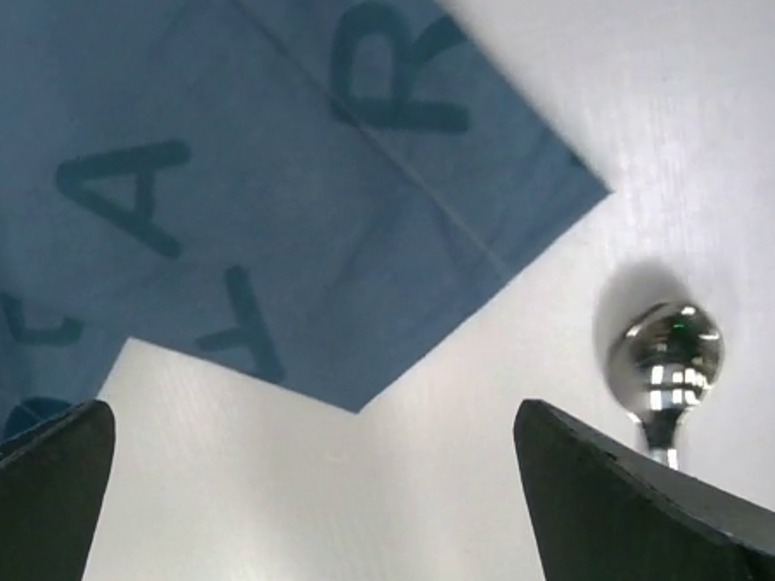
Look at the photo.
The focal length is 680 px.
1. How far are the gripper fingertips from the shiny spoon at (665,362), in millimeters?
Estimated at 179 millimeters.
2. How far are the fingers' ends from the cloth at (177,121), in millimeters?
Something like 178 millimeters.
